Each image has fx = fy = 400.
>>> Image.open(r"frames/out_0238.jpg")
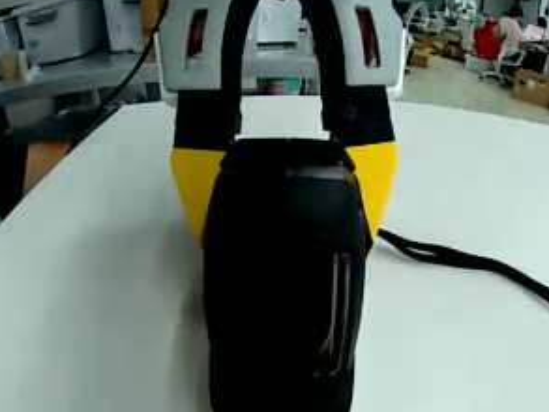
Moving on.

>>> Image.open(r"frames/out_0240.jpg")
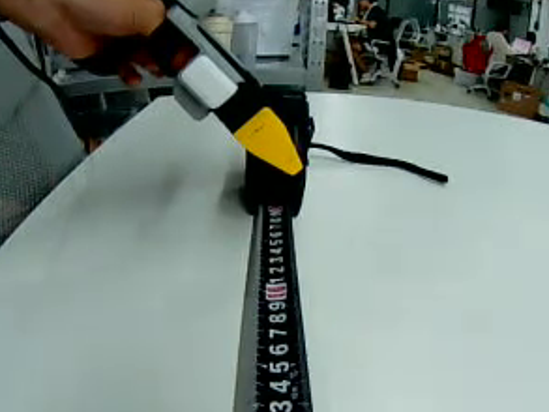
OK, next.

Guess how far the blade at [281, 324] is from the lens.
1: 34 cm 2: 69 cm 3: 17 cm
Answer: 3
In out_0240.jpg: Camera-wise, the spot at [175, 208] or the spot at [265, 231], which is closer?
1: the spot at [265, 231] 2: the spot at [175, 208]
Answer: 1
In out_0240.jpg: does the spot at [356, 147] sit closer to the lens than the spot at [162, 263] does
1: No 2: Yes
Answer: 1
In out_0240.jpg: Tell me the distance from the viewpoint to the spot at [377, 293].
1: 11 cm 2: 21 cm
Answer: 2
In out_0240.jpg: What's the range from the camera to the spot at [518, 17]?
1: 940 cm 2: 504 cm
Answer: 2
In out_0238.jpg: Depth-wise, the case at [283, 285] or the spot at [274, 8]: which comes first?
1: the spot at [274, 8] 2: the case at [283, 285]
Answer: 2
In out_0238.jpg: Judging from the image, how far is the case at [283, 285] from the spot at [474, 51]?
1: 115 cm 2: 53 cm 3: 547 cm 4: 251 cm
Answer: 3
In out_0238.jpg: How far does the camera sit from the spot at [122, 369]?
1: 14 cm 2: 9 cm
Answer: 1
